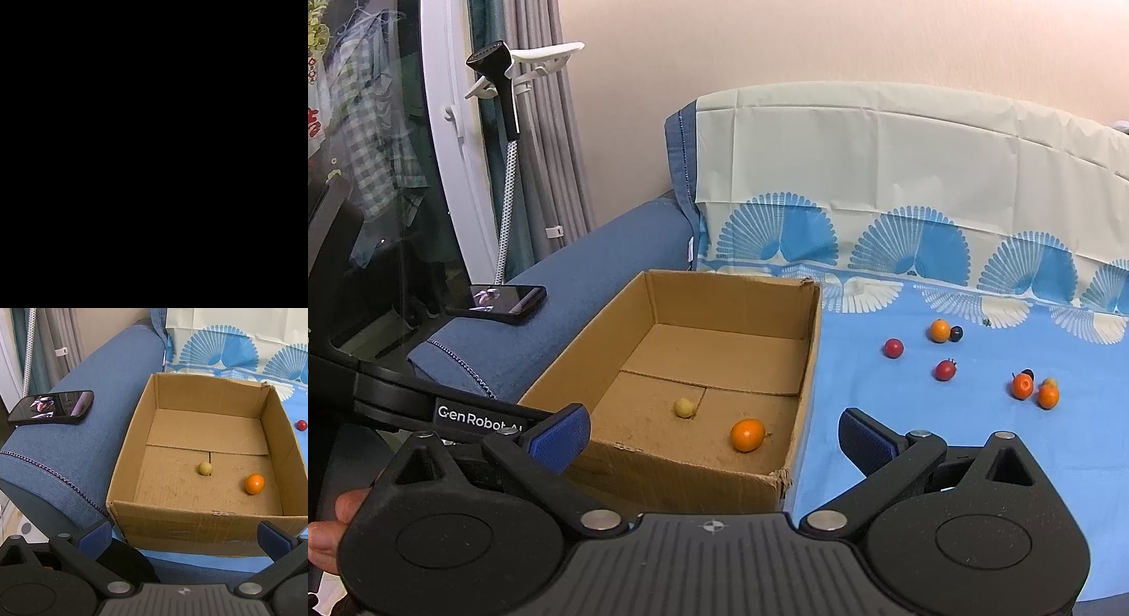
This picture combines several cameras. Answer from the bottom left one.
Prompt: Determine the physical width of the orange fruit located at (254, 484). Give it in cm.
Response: Around 3.8 centimeters.

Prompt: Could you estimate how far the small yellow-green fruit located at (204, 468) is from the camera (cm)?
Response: Around 42.5 centimeters.

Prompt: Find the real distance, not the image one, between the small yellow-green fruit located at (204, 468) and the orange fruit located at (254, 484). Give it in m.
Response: Around 0.099 meters.

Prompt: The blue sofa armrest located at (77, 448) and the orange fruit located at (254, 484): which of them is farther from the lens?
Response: The orange fruit.

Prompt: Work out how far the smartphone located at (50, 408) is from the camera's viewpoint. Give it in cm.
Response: Around 31.7 centimeters.

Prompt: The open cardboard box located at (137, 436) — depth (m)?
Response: Around 0.401 meters.

